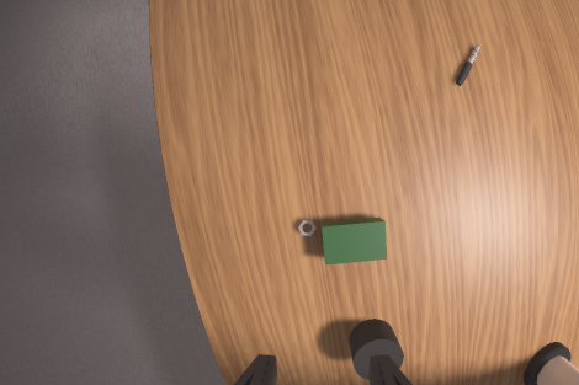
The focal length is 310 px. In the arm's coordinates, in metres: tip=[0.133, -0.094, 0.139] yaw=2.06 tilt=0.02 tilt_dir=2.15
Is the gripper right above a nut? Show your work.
Nut: pixel (307, 233)
Spot straight below the gripper: (318, 241)
Gap right in the image ≈ -0.012 m
Gap up in the image ≈ 0.011 m
Image right, in the arm's axes = (cos(yaw), sin(yaw)) = (cos(2.06), sin(2.06)) = (-0.470, 0.883)
Image up, in the arm's axes = (-sin(yaw), cos(yaw)) = (-0.883, -0.470)
Move = gap right * image right + gap up * image up = -0.012 * (-0.470, 0.883) + 0.011 * (-0.883, -0.470) = (-0.004, -0.016) m
Target = tip + move = (0.133, -0.094) + (-0.004, -0.016) = (0.129, -0.110) m
Distance to move = sqrt((-0.004)^2 + (-0.016)^2) = 0.016 m
Lined up (within 0.02 m)? 0.016 < 0.02, so yes
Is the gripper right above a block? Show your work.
Block: pixel (354, 240)
Spot straight below the gripper: (318, 241)
Gap right in the image ≈ 0.035 m
Gap up in the image ≈ 0.008 m
Image right, in the arm's axes = (cos(yaw), sin(yaw)) = (cos(2.06), sin(2.06)) = (-0.470, 0.883)
Image up, in the arm's axes = (-sin(yaw), cos(yaw)) = (-0.883, -0.470)
Move = gap right * image right + gap up * image up = 0.035 * (-0.470, 0.883) + 0.008 * (-0.883, -0.470) = (-0.024, 0.027) m
Target = tip + move = (0.133, -0.094) + (-0.024, 0.027) = (0.109, -0.067) m
Distance to move = sqrt((-0.024)^2 + 0.027^2) = 0.036 m
Lined up (within 0.02 m)? 0.036 >= 0.02, so no
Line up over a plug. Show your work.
Plug: pixel (467, 67)
Spot straight below the gripper: (318, 241)
Gap right in the image ≈ 0.167 m
Gap up in the image ≈ 0.200 m
Image right, in the arm's axes = (cos(yaw), sin(yaw)) = (cos(2.06), sin(2.06)) = (-0.470, 0.883)
Image up, in the arm's axes = (-sin(yaw), cos(yaw)) = (-0.883, -0.470)
Move = gap right * image right + gap up * image up = 0.167 * (-0.470, 0.883) + 0.200 * (-0.883, -0.470) = (-0.255, 0.053) m
Target = tip + move = (0.133, -0.094) + (-0.255, 0.053) = (-0.122, -0.041) m
Distance to move = sqrt((-0.255)^2 + 0.053^2) = 0.260 m
Lined up before moving (within 0.02 m)? 0.260 >= 0.02, so no
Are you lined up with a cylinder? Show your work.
Cylinder: pixel (373, 342)
Spot straight below the gripper: (318, 241)
Gap right in the image ≈ 0.056 m
Gap up in the image ≈ -0.097 m
Image right, in the arm's axes = (cos(yaw), sin(yaw)) = (cos(2.06), sin(2.06)) = (-0.470, 0.883)
Image up, in the arm's axes = (-sin(yaw), cos(yaw)) = (-0.883, -0.470)
Move = gap right * image right + gap up * image up = 0.056 * (-0.470, 0.883) + (-0.097) * (-0.883, -0.470) = (0.059, 0.095) m
Target = tip + move = (0.133, -0.094) + (0.059, 0.095) = (0.192, 0.001) m
Distance to move = sqrt(0.059^2 + 0.095^2) = 0.112 m
Lined up (within 0.02 m)? 0.112 >= 0.02, so no
